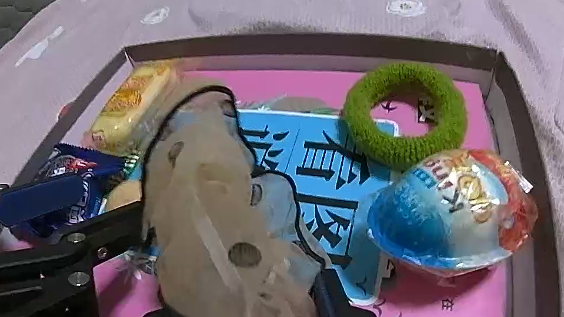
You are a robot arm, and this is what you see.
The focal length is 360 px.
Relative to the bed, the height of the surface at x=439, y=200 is 47 mm.
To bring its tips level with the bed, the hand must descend 28 mm.
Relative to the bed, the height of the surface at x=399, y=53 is 16 mm.
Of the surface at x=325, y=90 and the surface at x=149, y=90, the surface at x=325, y=90 is lower.
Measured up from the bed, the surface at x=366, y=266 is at 0 mm.
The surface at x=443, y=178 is 49 mm above the bed.
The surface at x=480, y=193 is 49 mm above the bed.
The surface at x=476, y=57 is 22 mm above the bed.
